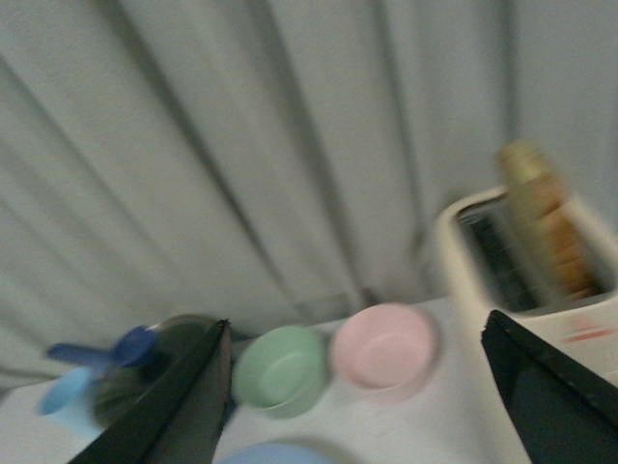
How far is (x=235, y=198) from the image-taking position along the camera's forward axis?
0.42 m

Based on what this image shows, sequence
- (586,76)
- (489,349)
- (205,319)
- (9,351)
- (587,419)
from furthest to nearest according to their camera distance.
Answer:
(9,351) → (205,319) → (586,76) → (489,349) → (587,419)

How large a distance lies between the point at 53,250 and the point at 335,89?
38.8cm

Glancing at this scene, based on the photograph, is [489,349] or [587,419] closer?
[587,419]

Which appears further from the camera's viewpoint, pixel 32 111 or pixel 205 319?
pixel 205 319

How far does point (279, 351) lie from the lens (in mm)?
499

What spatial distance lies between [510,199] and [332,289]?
0.809ft

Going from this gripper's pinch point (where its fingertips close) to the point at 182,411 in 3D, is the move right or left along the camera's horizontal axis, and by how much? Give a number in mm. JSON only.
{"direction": "left", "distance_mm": 33}

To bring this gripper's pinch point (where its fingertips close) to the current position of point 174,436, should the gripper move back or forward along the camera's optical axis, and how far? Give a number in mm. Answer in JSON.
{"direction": "back", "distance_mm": 27}

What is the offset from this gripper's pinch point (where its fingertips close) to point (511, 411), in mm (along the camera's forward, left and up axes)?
(-12, -39, -18)

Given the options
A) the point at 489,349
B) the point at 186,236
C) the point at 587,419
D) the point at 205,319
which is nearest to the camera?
the point at 587,419

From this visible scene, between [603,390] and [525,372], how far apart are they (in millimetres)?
14

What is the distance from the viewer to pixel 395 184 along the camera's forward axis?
1.251 feet

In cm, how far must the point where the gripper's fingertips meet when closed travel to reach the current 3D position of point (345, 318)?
43.1

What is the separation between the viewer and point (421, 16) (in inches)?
11.44

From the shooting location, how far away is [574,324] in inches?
8.65

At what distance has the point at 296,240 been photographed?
455 mm

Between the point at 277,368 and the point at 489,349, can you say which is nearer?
the point at 489,349

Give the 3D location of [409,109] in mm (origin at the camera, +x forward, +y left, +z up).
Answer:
(339, -89, 112)

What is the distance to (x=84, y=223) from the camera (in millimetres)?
438

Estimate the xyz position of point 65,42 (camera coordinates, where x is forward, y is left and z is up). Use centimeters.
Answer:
(30.7, 19.7, 15.7)

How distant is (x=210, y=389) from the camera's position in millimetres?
88

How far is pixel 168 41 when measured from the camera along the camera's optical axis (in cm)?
32.2

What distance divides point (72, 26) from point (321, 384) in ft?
1.35

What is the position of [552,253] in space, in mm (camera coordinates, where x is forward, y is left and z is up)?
(264, -169, -12)

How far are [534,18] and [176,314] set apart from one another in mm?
512

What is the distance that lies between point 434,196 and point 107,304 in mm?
449
